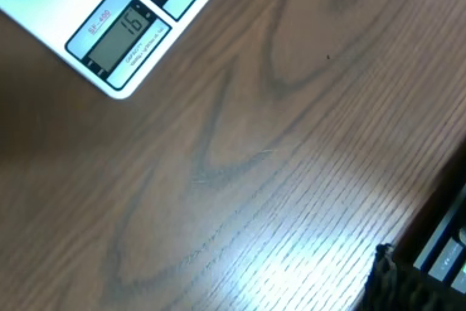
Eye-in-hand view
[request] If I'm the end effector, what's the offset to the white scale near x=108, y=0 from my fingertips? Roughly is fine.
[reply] 52 mm left, 26 mm up, 262 mm forward.
